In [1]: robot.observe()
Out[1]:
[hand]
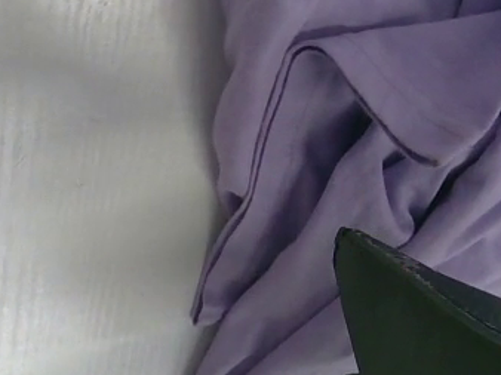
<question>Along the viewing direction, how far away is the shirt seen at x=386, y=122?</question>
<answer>Approximately 18.9 centimetres.</answer>
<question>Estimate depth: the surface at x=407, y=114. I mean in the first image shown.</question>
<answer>Approximately 19.1 centimetres.</answer>
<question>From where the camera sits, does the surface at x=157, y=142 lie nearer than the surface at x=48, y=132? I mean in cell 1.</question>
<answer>No.</answer>
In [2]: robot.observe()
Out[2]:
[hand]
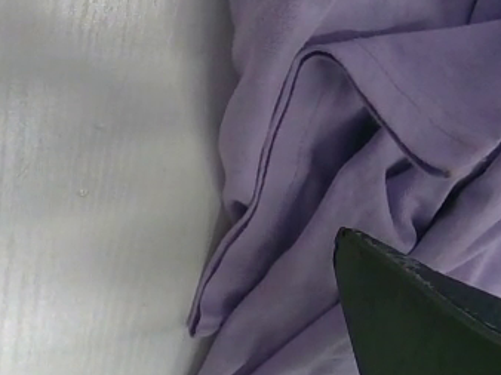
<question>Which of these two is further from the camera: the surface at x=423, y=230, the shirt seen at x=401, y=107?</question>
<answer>The surface at x=423, y=230.</answer>
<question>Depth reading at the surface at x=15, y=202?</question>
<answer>Approximately 17.0 centimetres.</answer>
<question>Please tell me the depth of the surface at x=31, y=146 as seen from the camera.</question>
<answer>Approximately 16.4 centimetres.</answer>
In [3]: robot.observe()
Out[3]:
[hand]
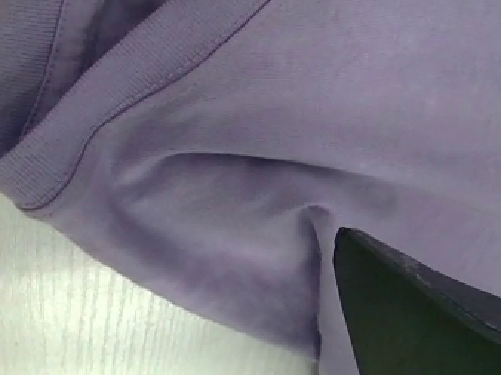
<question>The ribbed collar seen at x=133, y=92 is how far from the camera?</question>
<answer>Approximately 14.9 centimetres.</answer>
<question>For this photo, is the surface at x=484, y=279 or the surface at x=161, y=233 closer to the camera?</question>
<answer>The surface at x=161, y=233.</answer>
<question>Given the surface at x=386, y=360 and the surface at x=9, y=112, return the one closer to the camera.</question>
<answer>The surface at x=386, y=360.</answer>
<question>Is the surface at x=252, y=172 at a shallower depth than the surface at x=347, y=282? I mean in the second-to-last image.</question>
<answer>No.</answer>
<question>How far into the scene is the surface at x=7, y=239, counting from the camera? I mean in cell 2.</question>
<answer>Approximately 17.4 centimetres.</answer>
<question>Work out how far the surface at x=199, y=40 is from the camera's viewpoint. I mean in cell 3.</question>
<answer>Approximately 15.0 centimetres.</answer>
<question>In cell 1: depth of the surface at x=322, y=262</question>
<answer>Approximately 23.3 centimetres.</answer>
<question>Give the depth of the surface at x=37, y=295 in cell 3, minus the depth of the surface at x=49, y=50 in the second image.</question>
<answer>2.8 centimetres.</answer>
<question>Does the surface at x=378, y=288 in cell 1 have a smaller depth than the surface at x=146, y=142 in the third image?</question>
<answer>Yes.</answer>
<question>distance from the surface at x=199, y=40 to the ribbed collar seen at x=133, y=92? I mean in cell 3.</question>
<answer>Approximately 2.1 centimetres.</answer>
